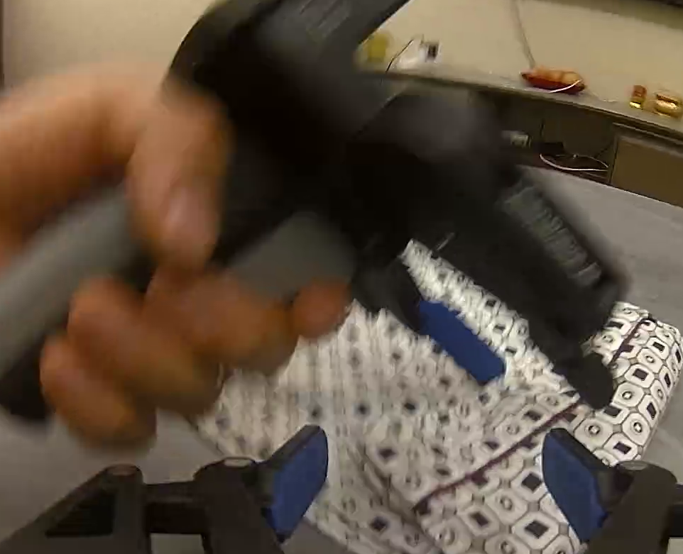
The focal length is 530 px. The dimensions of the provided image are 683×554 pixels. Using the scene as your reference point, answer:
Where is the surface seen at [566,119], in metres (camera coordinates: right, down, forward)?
(0.737, -0.549, 1.626)

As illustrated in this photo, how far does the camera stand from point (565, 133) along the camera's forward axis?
1.642m

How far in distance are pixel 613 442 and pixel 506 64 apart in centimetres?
185.6

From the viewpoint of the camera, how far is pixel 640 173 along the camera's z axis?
136.5 cm

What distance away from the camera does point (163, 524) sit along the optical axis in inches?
3.19

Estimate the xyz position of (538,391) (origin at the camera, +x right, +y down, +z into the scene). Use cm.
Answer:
(9.8, 5.7, 24.8)

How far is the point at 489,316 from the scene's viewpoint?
311mm

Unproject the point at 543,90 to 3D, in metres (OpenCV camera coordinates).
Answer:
(0.640, -0.631, 1.587)

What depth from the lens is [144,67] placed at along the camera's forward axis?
9.198 ft

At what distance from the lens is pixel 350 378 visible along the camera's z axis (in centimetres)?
26.5

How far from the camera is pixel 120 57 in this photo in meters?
2.895

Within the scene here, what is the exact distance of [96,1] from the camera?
285.0cm

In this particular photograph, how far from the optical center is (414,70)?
68.85 inches
